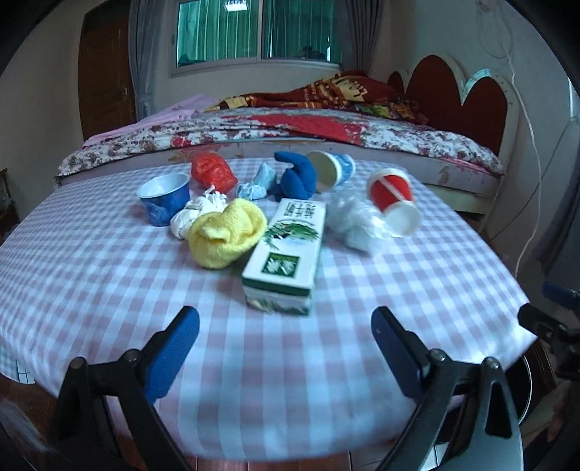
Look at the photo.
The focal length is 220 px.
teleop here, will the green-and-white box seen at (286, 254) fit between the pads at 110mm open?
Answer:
yes
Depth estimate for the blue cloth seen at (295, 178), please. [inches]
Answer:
Looks like 11.9in.
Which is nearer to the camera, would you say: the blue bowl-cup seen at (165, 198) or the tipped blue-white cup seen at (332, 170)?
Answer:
The blue bowl-cup.
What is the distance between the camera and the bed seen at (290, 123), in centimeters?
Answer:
54.7cm from the camera.
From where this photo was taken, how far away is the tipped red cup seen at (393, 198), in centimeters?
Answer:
It's roughly 23.7cm from the lens.
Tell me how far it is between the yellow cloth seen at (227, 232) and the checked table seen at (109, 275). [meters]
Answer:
My estimate is 0.162m.
